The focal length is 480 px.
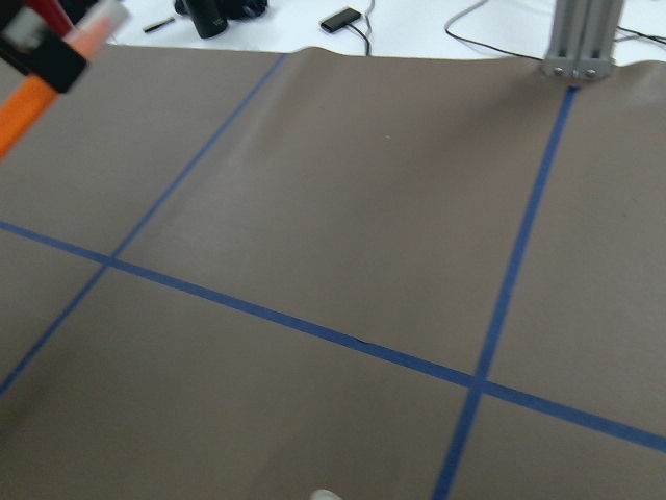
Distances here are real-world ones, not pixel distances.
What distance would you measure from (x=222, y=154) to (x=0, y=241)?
263mm

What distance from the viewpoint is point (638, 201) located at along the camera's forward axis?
0.38 meters

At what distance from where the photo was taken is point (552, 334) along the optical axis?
0.33m

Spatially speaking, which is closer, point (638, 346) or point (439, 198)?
point (638, 346)

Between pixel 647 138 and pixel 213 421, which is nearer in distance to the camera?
pixel 213 421

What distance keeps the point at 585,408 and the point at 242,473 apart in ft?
0.76

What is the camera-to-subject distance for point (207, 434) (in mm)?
342

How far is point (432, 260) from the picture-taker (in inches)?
15.11

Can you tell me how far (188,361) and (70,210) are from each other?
28.6 centimetres

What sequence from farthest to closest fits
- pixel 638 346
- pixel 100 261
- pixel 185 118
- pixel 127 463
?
pixel 185 118
pixel 100 261
pixel 127 463
pixel 638 346

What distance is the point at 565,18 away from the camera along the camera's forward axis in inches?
18.41

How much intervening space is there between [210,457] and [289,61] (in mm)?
510

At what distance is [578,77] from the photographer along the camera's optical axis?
0.50 metres

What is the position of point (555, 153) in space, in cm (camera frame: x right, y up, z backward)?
(20.3, 8.7, -44.0)

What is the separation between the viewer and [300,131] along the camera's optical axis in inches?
21.74

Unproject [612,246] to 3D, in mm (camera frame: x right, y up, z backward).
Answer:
(210, 1, -360)

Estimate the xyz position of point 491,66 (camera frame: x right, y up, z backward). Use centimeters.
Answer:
(18.2, 20.9, -55.1)

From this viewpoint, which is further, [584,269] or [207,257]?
[207,257]

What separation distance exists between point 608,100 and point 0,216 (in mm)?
677

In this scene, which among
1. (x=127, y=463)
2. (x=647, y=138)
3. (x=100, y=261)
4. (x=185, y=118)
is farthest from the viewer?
(x=185, y=118)

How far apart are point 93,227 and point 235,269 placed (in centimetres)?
20.2

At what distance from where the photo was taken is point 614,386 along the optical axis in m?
0.31

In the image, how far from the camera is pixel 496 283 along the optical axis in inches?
14.17
